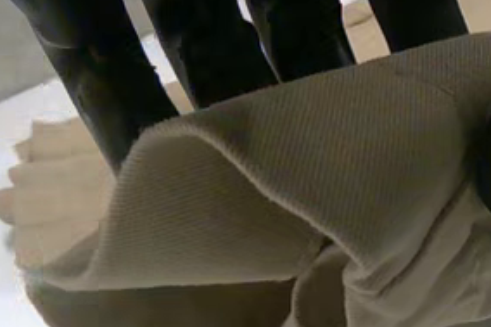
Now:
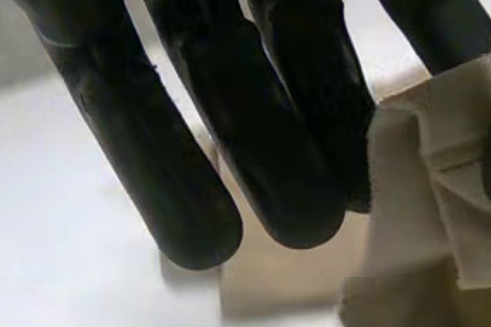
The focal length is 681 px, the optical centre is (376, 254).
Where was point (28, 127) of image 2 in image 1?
out of view
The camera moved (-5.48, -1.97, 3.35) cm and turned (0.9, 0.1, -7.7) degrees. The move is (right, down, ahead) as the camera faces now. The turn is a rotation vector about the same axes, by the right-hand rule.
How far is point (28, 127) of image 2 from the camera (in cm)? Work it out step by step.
Same point in image 1: out of view, so can't triangulate
Estimated depth ≈ 55.7 cm
